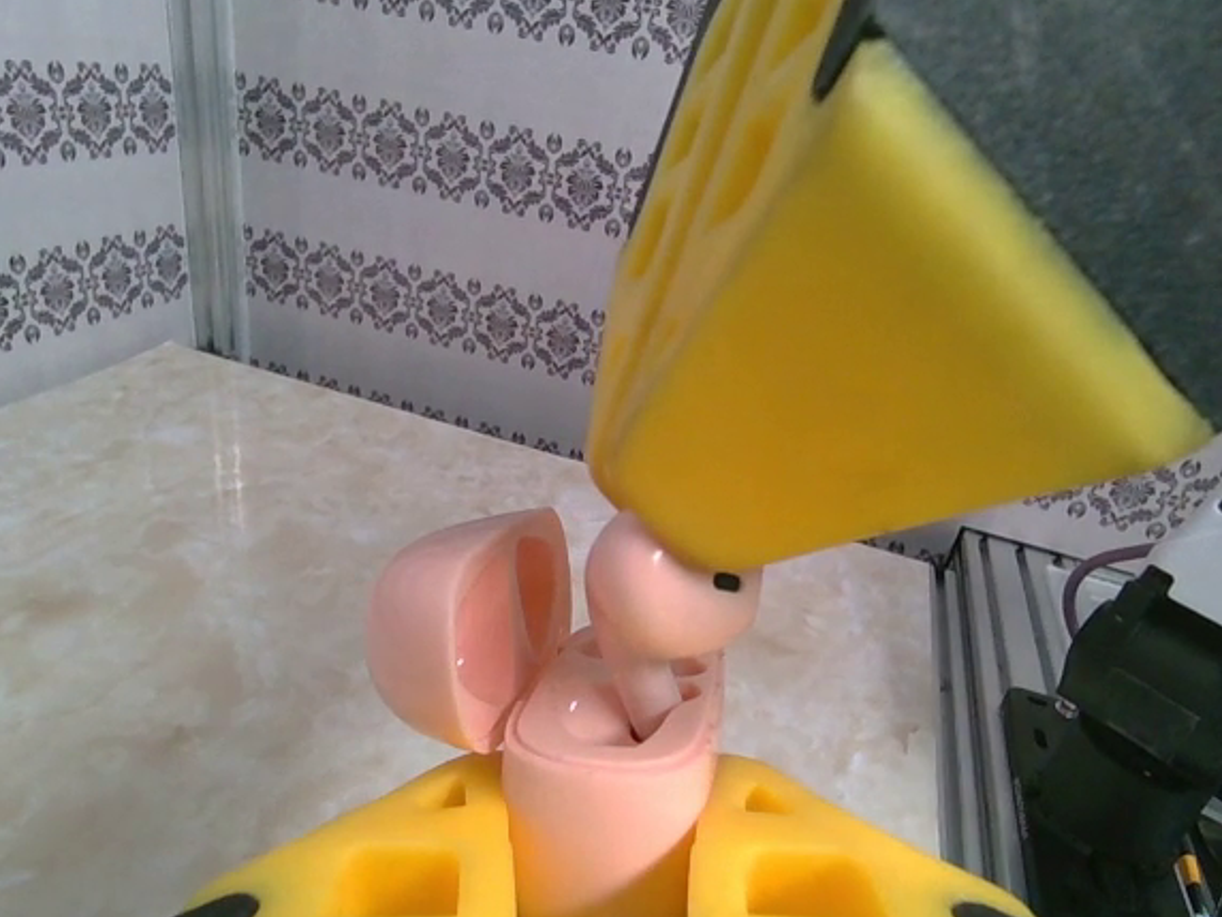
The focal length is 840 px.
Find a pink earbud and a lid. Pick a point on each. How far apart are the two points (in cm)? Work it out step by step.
Pink earbud: pixel (661, 612), depth ≈ 7.5 cm
Lid: pixel (471, 608), depth ≈ 8.7 cm
Offset across the image ≈ 1.9 cm
Depth offset = 8.7 − 7.5 = 1.2 cm
Distance = √(offset across the image² + depth offset²) = √(1.9² + 1.2²) = 2.2 cm
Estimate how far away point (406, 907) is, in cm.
7.7
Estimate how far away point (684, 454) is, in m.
0.065
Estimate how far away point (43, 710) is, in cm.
39.8
